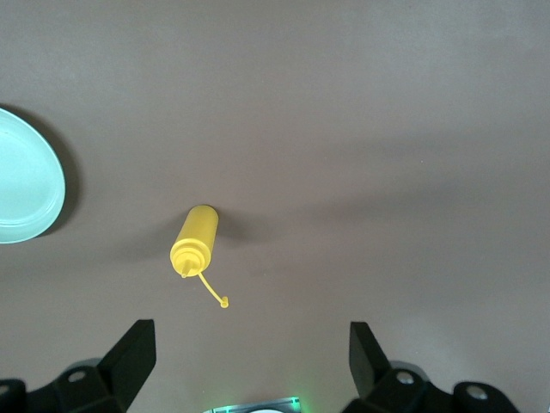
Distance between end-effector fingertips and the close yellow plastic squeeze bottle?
0.224 meters
